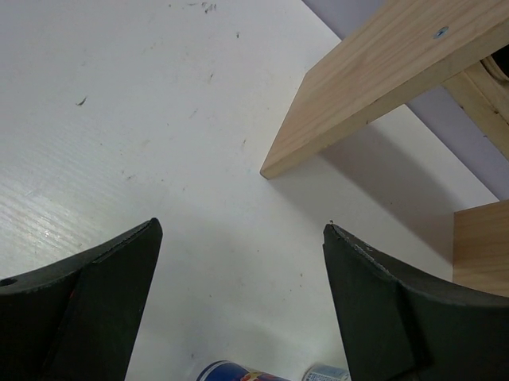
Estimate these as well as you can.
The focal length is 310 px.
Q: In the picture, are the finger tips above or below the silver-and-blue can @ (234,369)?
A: Above
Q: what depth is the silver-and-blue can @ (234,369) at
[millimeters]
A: 240 mm
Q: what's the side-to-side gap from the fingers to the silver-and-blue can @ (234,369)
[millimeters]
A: Left 8 mm
